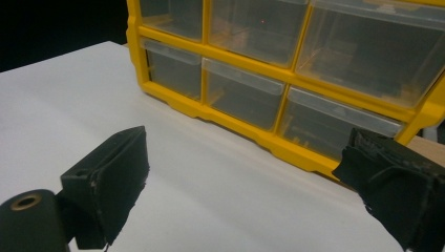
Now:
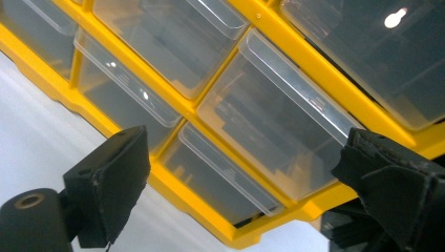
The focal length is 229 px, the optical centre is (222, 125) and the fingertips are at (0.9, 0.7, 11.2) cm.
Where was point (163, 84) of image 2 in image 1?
[264, 65]
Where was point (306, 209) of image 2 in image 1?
[426, 111]
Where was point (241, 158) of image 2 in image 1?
[345, 93]
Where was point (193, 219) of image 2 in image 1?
[321, 176]
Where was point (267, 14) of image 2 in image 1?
out of view
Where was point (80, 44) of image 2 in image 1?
[205, 67]
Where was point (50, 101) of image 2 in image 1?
[192, 119]
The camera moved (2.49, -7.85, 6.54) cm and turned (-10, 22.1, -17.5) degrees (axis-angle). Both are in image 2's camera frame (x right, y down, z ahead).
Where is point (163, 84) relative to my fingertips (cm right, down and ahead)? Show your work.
In image 1: (264, 65)
Lens distortion: small
Corrected for the turn = (264, 65) rotated by (10, -22.1, 17.5) degrees = (199, 24)
Disparity in y = 24 - 84 = -60 px
Pixels from centre = 24 - 125 = -101 px
Depth = (focal length · move down - pixels from centre · move ahead) / disparity = (229 · (-7.85) - (-101) · 6.54) / (-60) = (-1797.65 - (-660.54)) / (-60) = -1137.11 / (-60) = 19.0 cm
Right of the camera = (x - centre x) · depth / focal length = (163 - 222) · 19.0 / 229 = -4.9 cm
Down from the camera = (y - centre y) · depth / focal length = (84 - 125) · 19.0 / 229 = -3.4 cm
Offset = (right, down, depth) - fingertips = (-4.9, -3.4, 19.0) - (0.9, 0.7, 11.2) = (-5.8, -4.1, 7.8) cm
Between the fingers? no
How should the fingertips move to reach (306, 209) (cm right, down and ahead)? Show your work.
In image 1: (426, 111)
Lens distortion: small
Corrected for the turn = (426, 111) rotated by (10, -22.1, 17.5) degrees = (306, 116)
Disparity in y = 116 - 209 = -93 px
Pixels from centre = 116 - 125 = -9 px
Depth = (focal length · move down - pixels from centre · move ahead) / disparity = (229 · (-7.85) - (-9) · 6.54) / (-93) = (-1797.65 - (-58.86)) / (-93) = -1738.79 / (-93) = 18.7 cm
Right of the camera = (x - centre x) · depth / focal length = (306 - 222) · 18.7 / 229 = 6.9 cm
Down from the camera = (y - centre y) · depth / focal length = (209 - 125) · 18.7 / 229 = 6.9 cm
Offset = (right, down, depth) - fingertips = (6.9, 6.9, 18.7) - (0.9, 0.7, 11.2) = (6.0, 6.2, 7.5) cm
Between the fingers? no
